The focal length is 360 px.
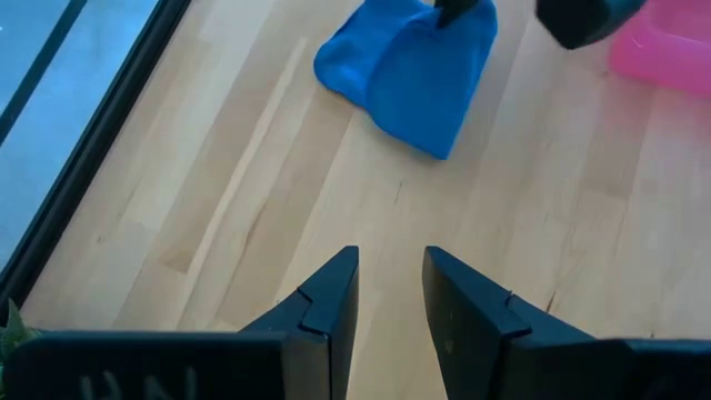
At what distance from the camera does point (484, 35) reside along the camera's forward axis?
0.346 meters

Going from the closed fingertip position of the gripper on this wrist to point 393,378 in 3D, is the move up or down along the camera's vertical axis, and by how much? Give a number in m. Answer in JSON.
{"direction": "down", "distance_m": 0.136}

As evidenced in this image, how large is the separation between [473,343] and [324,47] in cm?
38.3

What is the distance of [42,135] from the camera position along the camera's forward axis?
4.533 feet

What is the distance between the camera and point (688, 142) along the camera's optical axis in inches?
13.76

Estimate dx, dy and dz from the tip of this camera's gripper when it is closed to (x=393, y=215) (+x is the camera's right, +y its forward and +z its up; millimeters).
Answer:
(24, 244, 8)

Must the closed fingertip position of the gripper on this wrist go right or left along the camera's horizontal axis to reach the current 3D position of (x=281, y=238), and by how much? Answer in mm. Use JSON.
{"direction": "left", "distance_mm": 86}

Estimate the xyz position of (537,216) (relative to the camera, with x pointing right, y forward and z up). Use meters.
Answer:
(0.171, 0.343, -0.012)

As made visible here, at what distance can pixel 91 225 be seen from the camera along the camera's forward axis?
14.66 inches

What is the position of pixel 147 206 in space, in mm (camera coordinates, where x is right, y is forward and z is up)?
(-221, 373, -2)

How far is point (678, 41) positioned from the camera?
1.023ft

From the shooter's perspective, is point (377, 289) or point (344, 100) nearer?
point (377, 289)

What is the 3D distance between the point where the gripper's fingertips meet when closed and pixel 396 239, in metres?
0.240

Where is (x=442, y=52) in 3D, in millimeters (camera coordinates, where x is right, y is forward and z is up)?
(82, 352, 148)

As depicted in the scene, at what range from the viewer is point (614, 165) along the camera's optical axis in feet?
1.147

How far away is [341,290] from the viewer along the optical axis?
7.5 cm

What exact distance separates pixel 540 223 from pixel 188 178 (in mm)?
358

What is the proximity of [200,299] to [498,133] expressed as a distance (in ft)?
1.110

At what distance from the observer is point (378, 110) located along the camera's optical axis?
0.366 meters

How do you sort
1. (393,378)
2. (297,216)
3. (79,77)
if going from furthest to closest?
(79,77) > (297,216) > (393,378)

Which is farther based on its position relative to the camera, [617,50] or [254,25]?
[254,25]

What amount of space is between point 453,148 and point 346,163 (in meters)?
0.111

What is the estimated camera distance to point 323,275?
3.20 inches

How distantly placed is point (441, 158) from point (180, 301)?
0.951ft

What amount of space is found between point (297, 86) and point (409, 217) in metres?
0.190

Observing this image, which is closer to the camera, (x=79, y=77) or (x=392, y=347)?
(x=392, y=347)

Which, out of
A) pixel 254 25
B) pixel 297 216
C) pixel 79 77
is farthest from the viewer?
pixel 79 77
